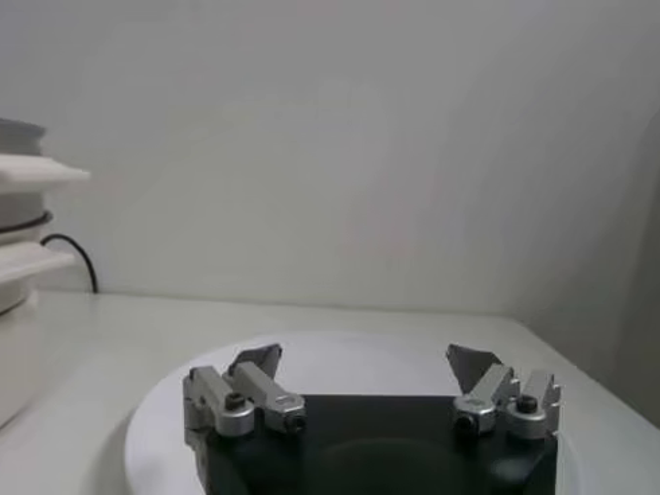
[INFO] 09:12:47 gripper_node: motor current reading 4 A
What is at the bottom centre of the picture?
It is a robot gripper with two metal fingers on a black body.
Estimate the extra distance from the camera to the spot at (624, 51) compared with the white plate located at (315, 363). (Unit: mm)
Estimated 158 mm.
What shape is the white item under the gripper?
Round and flat
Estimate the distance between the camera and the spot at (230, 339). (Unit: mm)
523 mm or so.
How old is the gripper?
I can't tell the gripper's age from a photo.
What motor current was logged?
4 A
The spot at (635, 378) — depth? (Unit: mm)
Somewhere near 715 mm.
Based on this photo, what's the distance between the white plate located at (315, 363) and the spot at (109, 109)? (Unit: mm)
About 444 mm.
